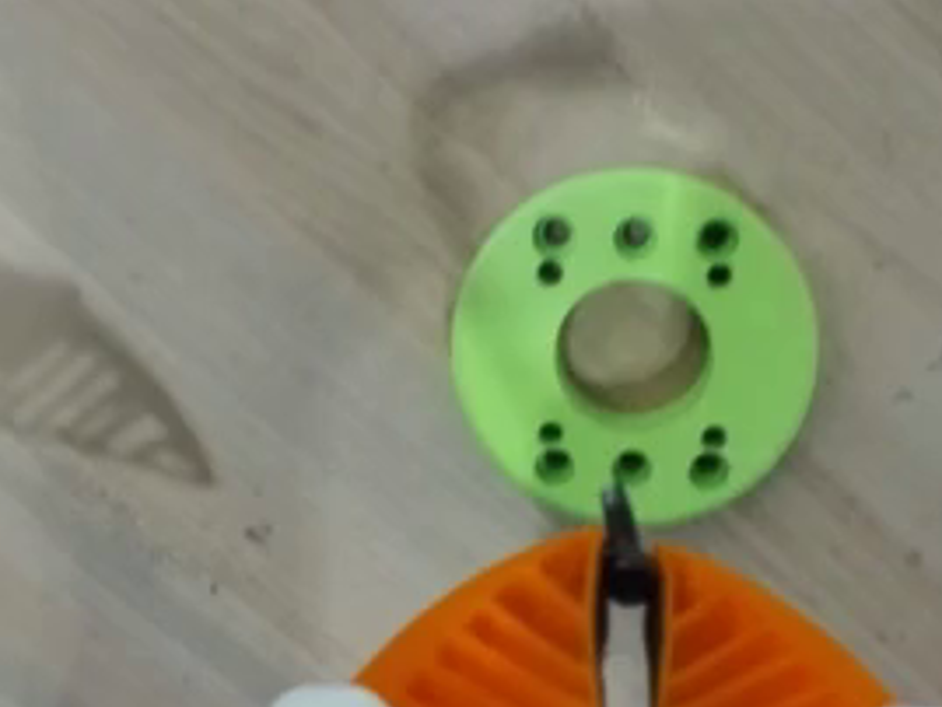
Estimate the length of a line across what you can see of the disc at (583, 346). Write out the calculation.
Actual size: about 8.8 cm
Opposite edges: (453, 346), (817, 346)
Size in the image = 817 - 453 = 364 px
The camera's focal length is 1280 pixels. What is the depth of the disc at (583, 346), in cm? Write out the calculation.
Depth = focal length * actual size / size in the image = 1280 * 8.8 / 364 = 30.9 cm
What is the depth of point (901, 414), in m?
0.33
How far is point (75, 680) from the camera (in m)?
0.37
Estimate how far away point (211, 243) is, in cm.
32.2
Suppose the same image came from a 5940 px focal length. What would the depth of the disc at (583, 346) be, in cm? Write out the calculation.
Depth = focal length * actual size / size in the image = 5940 * 8.8 / 364 = 143.6 cm
